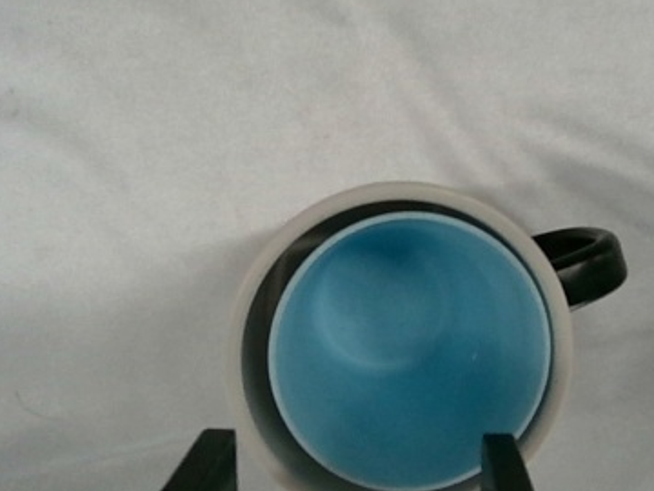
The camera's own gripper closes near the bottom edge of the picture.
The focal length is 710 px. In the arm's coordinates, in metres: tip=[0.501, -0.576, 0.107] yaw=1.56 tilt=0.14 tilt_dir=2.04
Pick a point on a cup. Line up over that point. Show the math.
Cup: at (406, 330)
Going straight down, the gripper lands at: (350, 437)
Gap right in the image ≈ 0.024 m
Gap up in the image ≈ 0.018 m
Image right, in the arm's axes = (cos(yaw), sin(yaw)) = (cos(1.56), sin(1.56)) = (0.011, 1.000)
Image up, in the arm's axes = (-sin(yaw), cos(yaw)) = (-1.000, 0.011)
Move = gap right × image right + gap up × image up = 0.024 × (0.011, 1.000) + 0.018 × (-1.000, 0.011) = (-0.018, 0.024) m
Target = tip + move = (0.501, -0.576) + (-0.018, 0.024) = (0.483, -0.552) m
Distance to move = √((-0.018)² + 0.024²) = 0.030 m
Lined up to begin with (within 0.02 m)? 0.030 ≥ 0.02, so no
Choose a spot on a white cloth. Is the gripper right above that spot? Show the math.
White cloth: at (135, 15)
Going straight down, the gripper lands at: (350, 437)
Gap right in the image ≈ -0.073 m
Gap up in the image ≈ 0.136 m
Image right, in the arm's axes = (cos(yaw), sin(yaw)) = (cos(1.56), sin(1.56)) = (0.011, 1.000)
Image up, in the arm's axes = (-sin(yaw), cos(yaw)) = (-1.000, 0.011)
Move = gap right × image right + gap up × image up = -0.073 × (0.011, 1.000) + 0.136 × (-1.000, 0.011) = (-0.137, -0.072) m
Target = tip + move = (0.501, -0.576) + (-0.137, -0.072) = (0.364, -0.648) m
Distance to move = √((-0.137)² + (-0.072)²) = 0.155 m
Lined up (within 0.02 m)? 0.155 ≥ 0.02, so no
